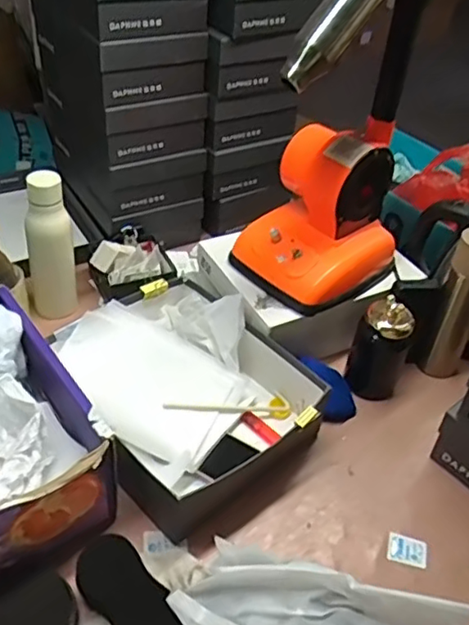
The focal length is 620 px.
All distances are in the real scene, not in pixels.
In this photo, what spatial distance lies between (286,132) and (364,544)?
688 mm

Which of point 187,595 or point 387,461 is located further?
point 387,461

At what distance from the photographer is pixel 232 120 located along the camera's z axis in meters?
1.03

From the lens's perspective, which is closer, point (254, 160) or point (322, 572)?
point (322, 572)

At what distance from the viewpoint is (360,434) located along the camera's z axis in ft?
2.83

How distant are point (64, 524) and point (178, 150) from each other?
0.62m

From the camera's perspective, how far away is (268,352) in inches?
34.10

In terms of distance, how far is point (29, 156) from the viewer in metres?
2.42

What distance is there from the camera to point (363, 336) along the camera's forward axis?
0.86 m

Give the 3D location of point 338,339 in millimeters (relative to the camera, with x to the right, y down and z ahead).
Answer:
(159, 40, 947)

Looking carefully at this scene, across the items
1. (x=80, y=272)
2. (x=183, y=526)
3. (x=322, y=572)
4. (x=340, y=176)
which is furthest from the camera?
(x=80, y=272)

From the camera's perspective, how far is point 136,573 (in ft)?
2.15

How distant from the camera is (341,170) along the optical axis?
821 mm

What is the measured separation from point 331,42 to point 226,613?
1.990ft

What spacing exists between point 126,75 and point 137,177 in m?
0.17

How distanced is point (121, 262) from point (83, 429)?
362 millimetres

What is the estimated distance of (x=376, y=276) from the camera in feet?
3.11

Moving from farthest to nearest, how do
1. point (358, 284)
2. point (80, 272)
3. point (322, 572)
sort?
point (80, 272)
point (358, 284)
point (322, 572)

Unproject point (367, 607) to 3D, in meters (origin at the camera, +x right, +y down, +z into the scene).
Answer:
(0.135, 0.297, 0.630)

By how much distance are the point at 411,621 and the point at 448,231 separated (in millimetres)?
589

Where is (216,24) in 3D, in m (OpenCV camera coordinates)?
(-0.027, -0.432, 0.920)

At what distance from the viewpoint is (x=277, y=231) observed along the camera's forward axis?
2.943ft

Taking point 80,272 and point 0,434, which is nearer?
point 0,434
